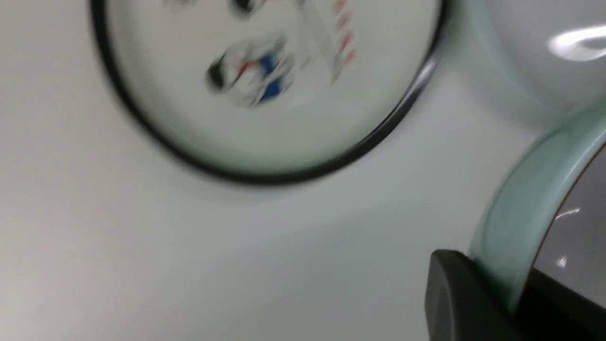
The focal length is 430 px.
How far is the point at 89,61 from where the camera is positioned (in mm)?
235

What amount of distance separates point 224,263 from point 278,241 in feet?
0.110

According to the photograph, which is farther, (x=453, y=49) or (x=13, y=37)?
(x=453, y=49)

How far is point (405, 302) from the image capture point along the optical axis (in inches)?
10.46

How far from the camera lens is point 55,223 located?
0.752 ft

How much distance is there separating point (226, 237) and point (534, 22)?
0.773 ft

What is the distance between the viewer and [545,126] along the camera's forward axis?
28.2 centimetres

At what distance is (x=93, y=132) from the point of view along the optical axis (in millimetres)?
234

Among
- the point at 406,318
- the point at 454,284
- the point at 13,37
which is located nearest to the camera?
the point at 454,284

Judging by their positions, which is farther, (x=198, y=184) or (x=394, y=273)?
(x=394, y=273)

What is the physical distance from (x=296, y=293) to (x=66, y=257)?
0.417 feet

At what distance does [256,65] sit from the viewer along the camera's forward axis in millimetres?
246

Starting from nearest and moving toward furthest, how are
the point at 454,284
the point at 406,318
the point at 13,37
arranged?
the point at 454,284 → the point at 13,37 → the point at 406,318

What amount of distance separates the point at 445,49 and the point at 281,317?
0.631 feet

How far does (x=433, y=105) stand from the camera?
273 mm

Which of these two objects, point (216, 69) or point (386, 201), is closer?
point (216, 69)

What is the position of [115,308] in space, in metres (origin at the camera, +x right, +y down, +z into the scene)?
(-0.102, 0.072, 0.233)

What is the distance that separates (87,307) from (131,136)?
0.312 feet

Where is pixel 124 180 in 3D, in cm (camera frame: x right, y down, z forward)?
(-9.9, 0.2, 23.7)

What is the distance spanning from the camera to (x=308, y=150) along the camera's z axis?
24.9cm

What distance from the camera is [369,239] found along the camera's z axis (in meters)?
0.263

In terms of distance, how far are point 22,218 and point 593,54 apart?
1.178 feet

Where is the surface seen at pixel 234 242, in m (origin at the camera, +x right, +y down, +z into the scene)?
(-0.040, 0.039, 0.247)
